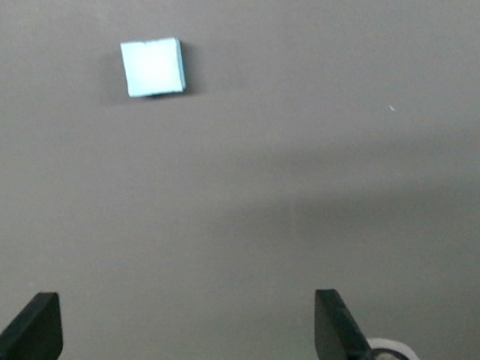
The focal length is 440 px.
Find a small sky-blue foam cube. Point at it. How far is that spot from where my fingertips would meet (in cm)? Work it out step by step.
Where the fingertips would meet: pixel (189, 319), depth ~ 16.4 cm
Small sky-blue foam cube: pixel (152, 62), depth ~ 48.9 cm
Forward = object depth - fingertip depth = 48.9 - 16.4 = 32.5 cm
Right of the fingertips ~ -6.2 cm
Down from the fingertips ~ -16.5 cm
Straight-line distance = sqrt(forward**2 + right**2 + down**2) = sqrt(32.5**2 + (-6.2)**2 + (-16.5)**2) = 37.0 cm
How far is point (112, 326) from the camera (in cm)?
62.4
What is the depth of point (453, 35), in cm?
53.0
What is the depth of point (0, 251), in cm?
59.9
